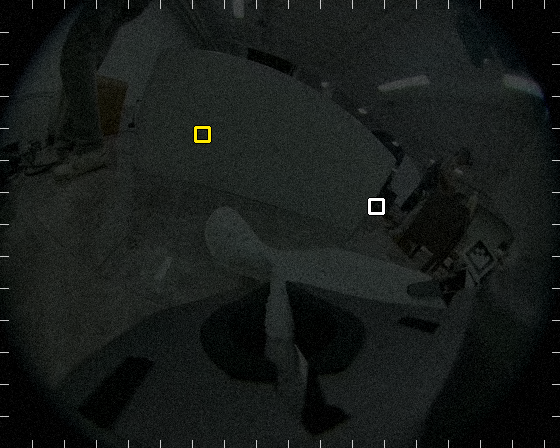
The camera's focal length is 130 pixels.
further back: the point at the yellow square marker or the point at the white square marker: the point at the white square marker
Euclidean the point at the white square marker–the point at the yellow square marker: 558 centimeters
